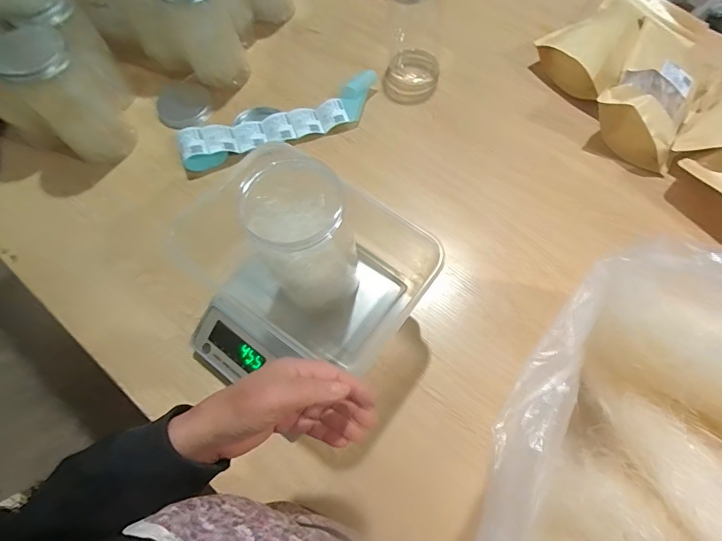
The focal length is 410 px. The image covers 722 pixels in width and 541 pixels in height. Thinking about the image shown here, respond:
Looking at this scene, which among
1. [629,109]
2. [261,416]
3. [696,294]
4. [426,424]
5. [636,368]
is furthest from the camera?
[629,109]

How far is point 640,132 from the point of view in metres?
0.611

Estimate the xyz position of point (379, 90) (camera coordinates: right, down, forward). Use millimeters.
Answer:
(38, -328, 758)

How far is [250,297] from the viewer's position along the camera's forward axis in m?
0.547

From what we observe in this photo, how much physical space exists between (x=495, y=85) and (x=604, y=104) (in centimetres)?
21.3

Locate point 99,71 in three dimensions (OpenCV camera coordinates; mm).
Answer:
(-384, -296, 662)

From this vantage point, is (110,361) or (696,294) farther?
(110,361)

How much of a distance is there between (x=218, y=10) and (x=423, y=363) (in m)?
0.623

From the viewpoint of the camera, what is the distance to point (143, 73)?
77.2 centimetres

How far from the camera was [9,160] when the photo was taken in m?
0.683

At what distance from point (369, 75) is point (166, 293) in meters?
0.501

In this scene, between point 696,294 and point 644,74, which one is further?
point 644,74

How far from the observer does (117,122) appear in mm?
731

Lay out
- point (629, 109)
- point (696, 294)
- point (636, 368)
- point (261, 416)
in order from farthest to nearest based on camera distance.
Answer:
1. point (629, 109)
2. point (636, 368)
3. point (696, 294)
4. point (261, 416)

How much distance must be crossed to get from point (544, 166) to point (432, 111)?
22.3 cm

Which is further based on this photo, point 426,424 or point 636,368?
point 426,424

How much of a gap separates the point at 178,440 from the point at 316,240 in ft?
0.610

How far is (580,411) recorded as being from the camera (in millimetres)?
407

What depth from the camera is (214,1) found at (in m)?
0.658

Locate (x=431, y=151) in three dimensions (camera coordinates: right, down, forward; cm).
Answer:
(12.2, -20.2, 69.6)

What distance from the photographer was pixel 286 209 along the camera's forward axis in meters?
0.420

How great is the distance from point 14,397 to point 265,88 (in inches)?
51.92

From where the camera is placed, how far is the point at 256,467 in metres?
0.527
